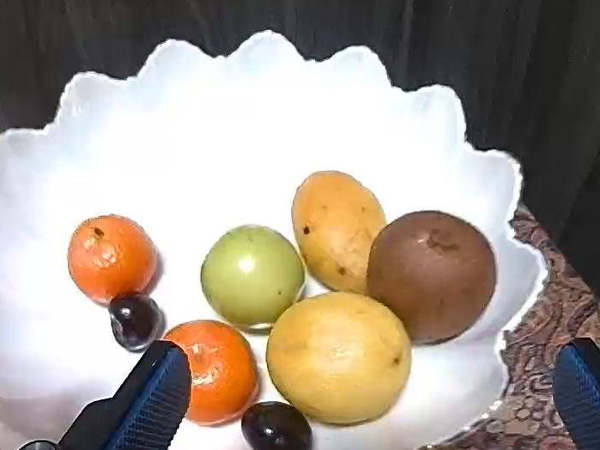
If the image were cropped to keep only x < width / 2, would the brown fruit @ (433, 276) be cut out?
yes

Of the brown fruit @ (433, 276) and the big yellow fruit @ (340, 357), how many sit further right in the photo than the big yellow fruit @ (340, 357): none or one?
one

